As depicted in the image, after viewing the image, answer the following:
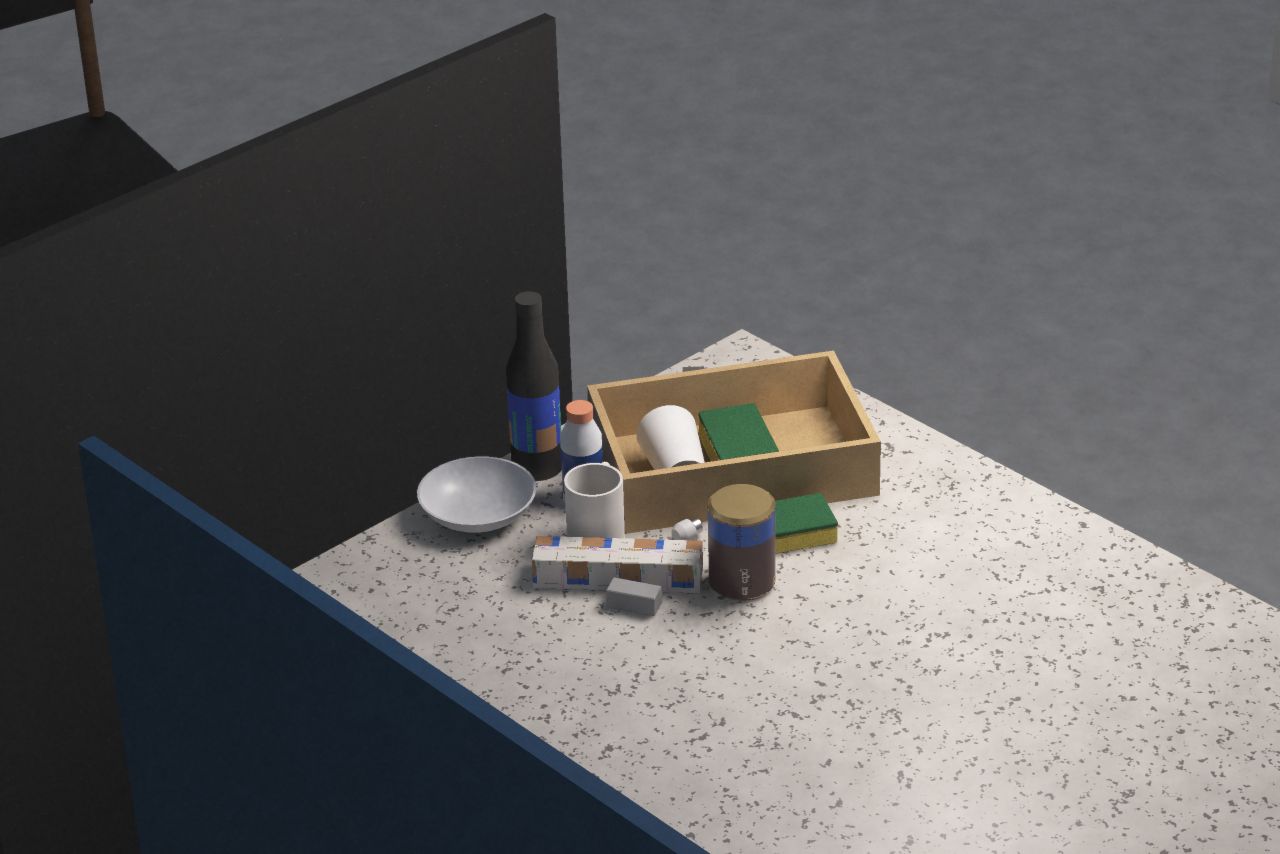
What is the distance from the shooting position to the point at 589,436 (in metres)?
3.448

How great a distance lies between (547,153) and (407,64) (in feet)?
8.465

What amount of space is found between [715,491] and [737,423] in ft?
0.466

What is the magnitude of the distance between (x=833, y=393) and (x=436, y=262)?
583 mm

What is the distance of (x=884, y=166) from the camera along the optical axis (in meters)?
6.047

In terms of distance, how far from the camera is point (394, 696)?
112.14 inches

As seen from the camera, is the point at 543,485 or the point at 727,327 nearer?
the point at 543,485

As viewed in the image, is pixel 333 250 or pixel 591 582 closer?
pixel 591 582

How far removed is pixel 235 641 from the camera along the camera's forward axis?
3.049 metres

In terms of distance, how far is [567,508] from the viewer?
11.144ft

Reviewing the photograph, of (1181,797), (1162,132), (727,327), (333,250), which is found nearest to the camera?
(1181,797)

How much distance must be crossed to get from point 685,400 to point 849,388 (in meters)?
0.198

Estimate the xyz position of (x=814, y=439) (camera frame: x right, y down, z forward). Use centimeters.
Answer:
(20.6, 1.5, 360.0)

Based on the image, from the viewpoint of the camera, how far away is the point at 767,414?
3.645 m

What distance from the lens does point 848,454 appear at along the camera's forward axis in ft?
11.368

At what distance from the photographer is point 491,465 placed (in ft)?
11.586

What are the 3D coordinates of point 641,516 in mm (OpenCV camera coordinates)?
(2, 101, 3448)
